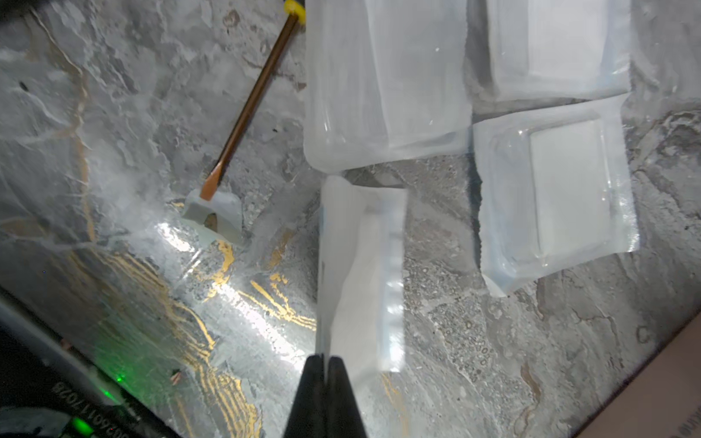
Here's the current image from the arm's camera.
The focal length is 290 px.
What's the depth of the surface at (549, 132) in this frame, in cm?
Answer: Roughly 18.8 centimetres from the viewpoint.
Quick one: depth of the surface at (71, 30), in cm?
Answer: Roughly 12.6 centimetres from the viewpoint.
Tell me how far it is between the surface at (71, 30) and the surface at (549, 132). In cm, please.
Answer: Around 26.5 centimetres, point to point.
Depth of the surface at (175, 2) from the viewer, in cm?
Answer: 13.5 centimetres, roughly.
Going by depth from the camera, is the surface at (156, 44) the nearer one relative to the surface at (426, 36)? Reply YES or NO.
Answer: YES
The surface at (234, 191) — depth, in cm?
Answer: Roughly 15.1 centimetres.
what depth is the surface at (197, 259) at
In cm, please.
Answer: It's roughly 15.1 centimetres from the lens.
